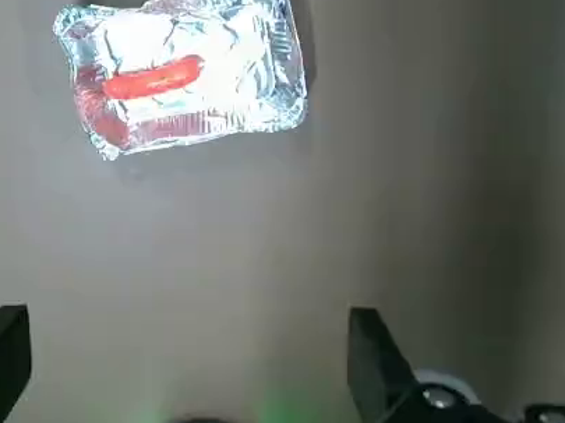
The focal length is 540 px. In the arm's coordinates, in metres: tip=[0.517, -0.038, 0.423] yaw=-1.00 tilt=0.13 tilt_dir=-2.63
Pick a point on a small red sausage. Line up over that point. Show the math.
Small red sausage: at (173, 76)
Spot straight below the gripper: (223, 87)
Offset right in the picture ~ -0.050 m
Offset up in the picture ~ 0.012 m
Picture right, in the arm's axes = (cos(yaw), sin(yaw)) = (cos(-1.00), sin(-1.00)) = (0.540, -0.841)
Picture up, in the arm's axes = (-sin(yaw), cos(yaw)) = (0.841, 0.540)
Move = offset right * picture right + offset up * picture up = -0.050 * (0.540, -0.841) + 0.012 * (0.841, 0.540) = (-0.017, 0.049) m
Goal = tip + move = (0.517, -0.038) + (-0.017, 0.049) = (0.500, 0.011) m
Length of the move = sqrt((-0.017)**2 + 0.049**2) = 0.052 m
Lined up before the move (within 0.02 m)? 0.052 >= 0.02, so no
